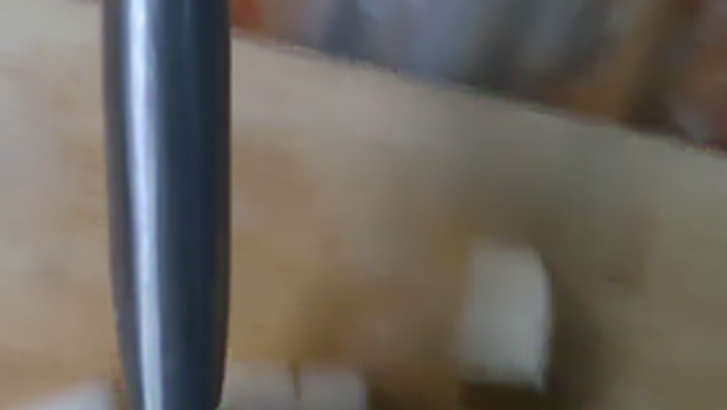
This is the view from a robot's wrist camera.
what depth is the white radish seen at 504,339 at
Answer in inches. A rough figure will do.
12 in

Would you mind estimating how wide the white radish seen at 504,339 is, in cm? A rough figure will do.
2 cm

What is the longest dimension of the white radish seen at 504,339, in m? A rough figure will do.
0.03 m

